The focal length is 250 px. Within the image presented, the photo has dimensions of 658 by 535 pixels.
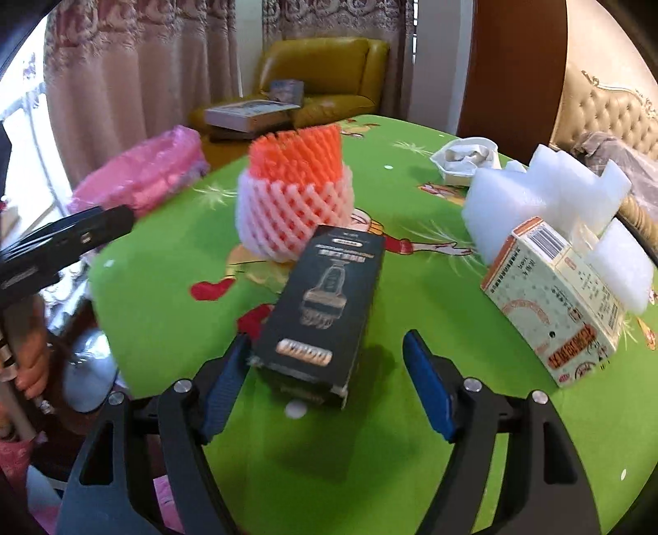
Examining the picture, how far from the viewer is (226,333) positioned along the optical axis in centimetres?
13.8

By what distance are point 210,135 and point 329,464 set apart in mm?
1299

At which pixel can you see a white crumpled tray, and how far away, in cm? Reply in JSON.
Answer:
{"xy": [469, 158], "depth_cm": 21.9}

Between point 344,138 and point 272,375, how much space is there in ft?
1.204

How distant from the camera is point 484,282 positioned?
153 mm

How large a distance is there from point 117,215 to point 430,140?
1.478ft

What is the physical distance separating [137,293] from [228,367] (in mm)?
134

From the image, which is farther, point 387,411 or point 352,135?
point 352,135

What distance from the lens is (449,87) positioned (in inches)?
40.19

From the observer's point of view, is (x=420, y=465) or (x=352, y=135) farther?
(x=352, y=135)

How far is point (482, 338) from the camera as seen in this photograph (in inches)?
5.12

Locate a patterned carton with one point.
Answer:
(551, 296)

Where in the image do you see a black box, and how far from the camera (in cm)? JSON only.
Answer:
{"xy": [325, 312], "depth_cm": 10.2}

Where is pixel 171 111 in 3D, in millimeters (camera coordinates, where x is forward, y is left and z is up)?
(995, 864, 875)

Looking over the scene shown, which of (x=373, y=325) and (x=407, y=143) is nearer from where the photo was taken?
(x=373, y=325)

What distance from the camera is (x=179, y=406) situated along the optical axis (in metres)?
0.061

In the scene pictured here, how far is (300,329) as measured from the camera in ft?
0.320

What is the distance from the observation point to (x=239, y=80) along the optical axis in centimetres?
124.3

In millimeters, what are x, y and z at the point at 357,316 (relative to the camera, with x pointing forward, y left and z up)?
(101, -12, -18)

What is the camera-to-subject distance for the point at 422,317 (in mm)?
143
